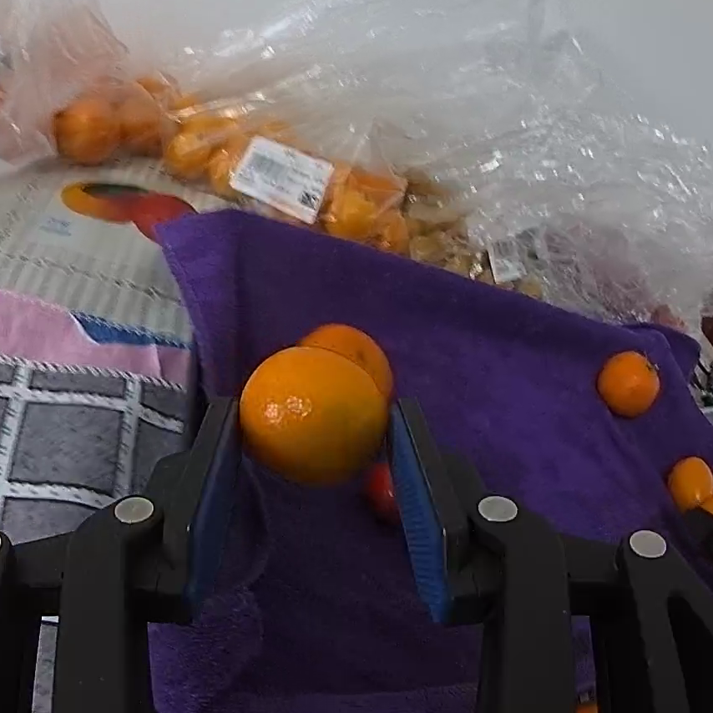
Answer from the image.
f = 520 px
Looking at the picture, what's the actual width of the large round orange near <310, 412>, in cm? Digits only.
3.2
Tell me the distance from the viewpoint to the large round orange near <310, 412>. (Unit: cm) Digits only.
10.5
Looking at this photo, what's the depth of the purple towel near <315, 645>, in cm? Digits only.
12.6
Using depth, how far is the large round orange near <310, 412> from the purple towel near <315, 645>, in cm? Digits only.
8.5
